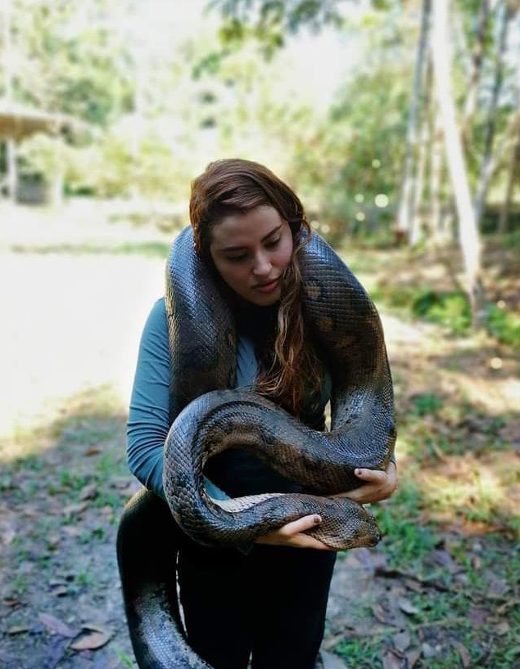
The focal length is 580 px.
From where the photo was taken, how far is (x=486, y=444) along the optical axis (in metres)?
5.04

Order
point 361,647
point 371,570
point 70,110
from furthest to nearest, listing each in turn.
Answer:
point 70,110, point 371,570, point 361,647

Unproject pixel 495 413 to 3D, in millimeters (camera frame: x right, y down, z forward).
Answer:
(2279, 765, 5678)

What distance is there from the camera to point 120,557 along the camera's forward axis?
2061mm

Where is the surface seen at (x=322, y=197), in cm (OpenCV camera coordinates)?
(189, -418, 1791)

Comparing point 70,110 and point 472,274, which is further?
point 70,110

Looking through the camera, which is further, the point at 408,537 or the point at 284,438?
the point at 408,537

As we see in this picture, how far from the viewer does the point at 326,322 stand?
1.96 meters

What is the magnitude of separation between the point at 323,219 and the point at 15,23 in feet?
54.9

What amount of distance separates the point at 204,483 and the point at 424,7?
14.5 m

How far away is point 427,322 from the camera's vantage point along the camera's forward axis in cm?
936

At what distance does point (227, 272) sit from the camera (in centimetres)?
174

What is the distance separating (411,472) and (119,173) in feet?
54.6

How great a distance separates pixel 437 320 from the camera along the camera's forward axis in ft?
30.6

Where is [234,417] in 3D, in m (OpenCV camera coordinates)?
(-0.08, 0.25, 1.74)

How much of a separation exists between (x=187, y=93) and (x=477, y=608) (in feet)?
82.3

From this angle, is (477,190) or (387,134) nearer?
(477,190)

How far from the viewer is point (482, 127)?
19232 mm

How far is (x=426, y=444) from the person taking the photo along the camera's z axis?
511cm

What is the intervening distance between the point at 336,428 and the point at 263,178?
35.2 inches

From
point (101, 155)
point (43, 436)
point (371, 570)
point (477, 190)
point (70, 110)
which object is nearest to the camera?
point (371, 570)

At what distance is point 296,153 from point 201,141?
341 centimetres

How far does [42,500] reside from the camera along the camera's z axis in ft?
13.8
